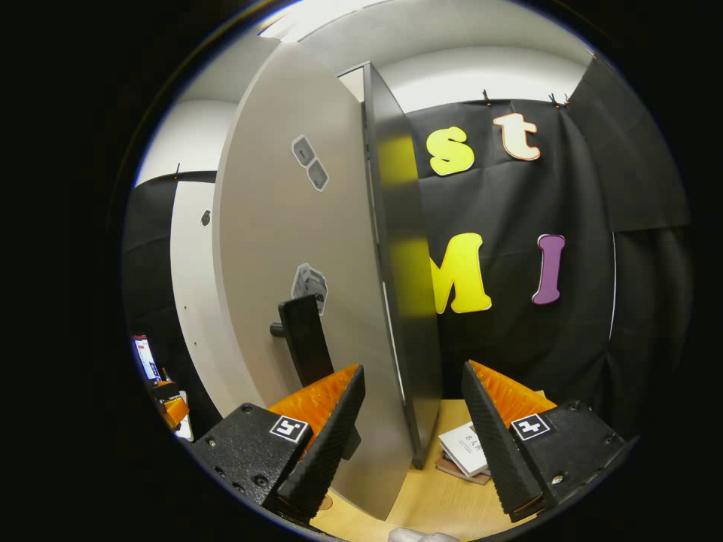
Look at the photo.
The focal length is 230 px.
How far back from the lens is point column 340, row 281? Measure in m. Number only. 0.25
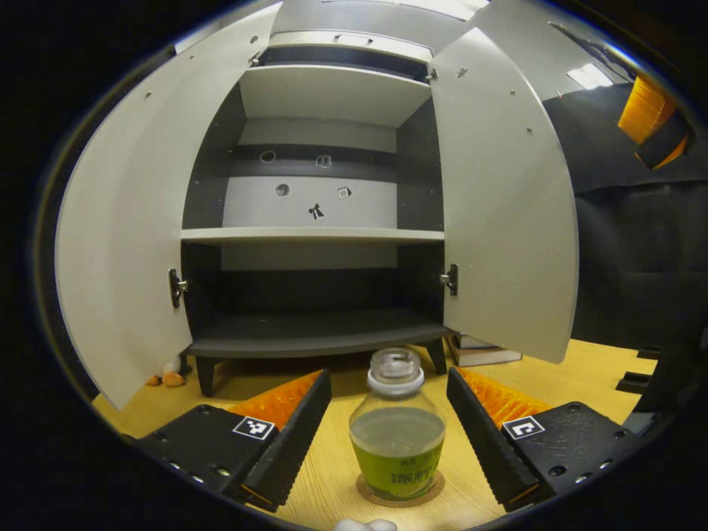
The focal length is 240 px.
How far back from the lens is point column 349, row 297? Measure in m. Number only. 0.69
